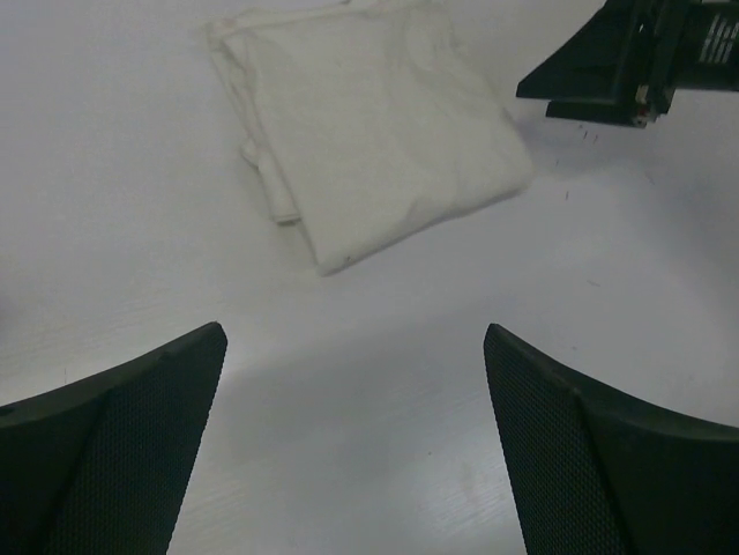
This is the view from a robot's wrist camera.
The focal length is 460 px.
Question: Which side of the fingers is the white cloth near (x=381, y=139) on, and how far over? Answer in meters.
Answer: right by 0.014 m

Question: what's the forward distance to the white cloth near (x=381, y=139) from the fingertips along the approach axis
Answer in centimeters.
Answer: around 24.9 cm

